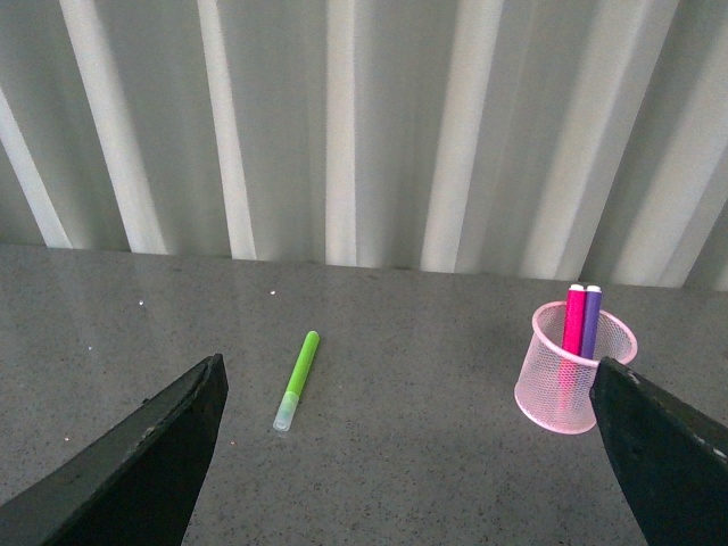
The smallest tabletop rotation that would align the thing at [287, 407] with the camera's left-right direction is 81 deg.
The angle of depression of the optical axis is 31 deg.
